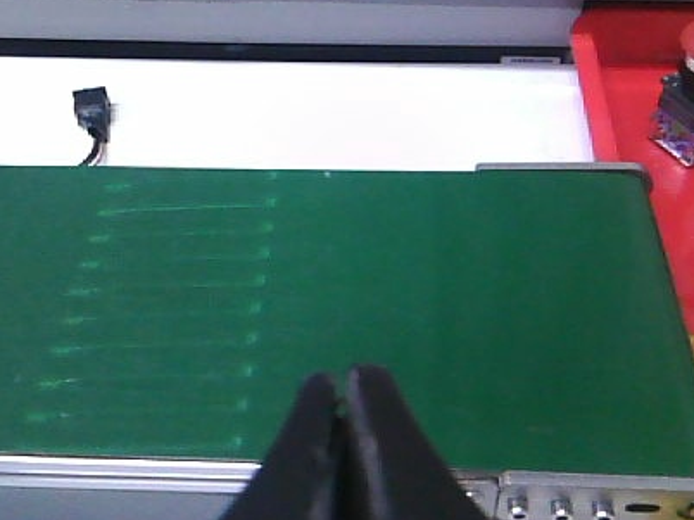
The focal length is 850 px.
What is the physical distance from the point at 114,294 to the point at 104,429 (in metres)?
0.061

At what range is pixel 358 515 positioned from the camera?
89mm

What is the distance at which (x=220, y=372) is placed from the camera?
0.325 m

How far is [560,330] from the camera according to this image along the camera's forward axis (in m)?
0.333

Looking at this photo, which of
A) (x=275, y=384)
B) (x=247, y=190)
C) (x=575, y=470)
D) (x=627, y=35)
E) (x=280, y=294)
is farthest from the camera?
(x=627, y=35)

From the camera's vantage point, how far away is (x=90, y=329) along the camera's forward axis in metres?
0.339

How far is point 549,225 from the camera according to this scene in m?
0.368

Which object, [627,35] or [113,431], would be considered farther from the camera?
[627,35]

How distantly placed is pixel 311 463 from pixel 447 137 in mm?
439

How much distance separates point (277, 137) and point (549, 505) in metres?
0.291

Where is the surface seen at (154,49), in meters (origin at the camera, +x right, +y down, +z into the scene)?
(-0.132, -0.144, 0.574)

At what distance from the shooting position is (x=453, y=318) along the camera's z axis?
0.339 meters

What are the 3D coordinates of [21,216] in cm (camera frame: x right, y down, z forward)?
(-14.5, -1.9, 37.8)

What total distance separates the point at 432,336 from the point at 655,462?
8.9 cm

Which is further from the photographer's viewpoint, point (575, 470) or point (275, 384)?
point (275, 384)

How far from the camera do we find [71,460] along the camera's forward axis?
0.305 metres

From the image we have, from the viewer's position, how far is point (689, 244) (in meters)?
0.444

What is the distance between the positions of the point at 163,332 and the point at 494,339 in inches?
5.10

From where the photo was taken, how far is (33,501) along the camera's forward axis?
1.065 ft

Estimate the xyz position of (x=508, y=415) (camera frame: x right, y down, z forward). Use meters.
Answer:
(0.058, 0.055, 0.310)

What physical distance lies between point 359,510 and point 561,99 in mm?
479

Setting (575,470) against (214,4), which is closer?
(575,470)

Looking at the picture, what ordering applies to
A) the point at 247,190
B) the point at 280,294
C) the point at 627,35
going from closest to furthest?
1. the point at 280,294
2. the point at 247,190
3. the point at 627,35
